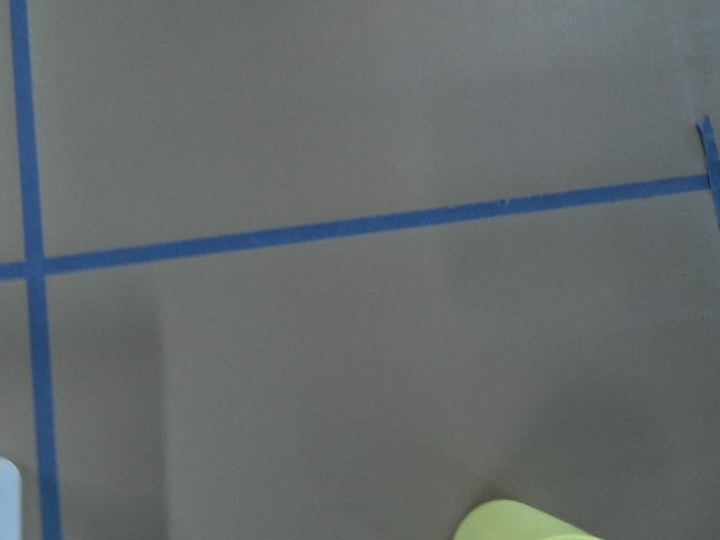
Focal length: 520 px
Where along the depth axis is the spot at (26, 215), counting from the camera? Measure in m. 0.288 meters
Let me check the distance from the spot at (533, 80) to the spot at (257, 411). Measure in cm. 25.2 centimeters
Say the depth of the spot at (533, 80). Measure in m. 0.317 meters
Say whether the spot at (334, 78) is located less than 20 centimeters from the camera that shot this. No
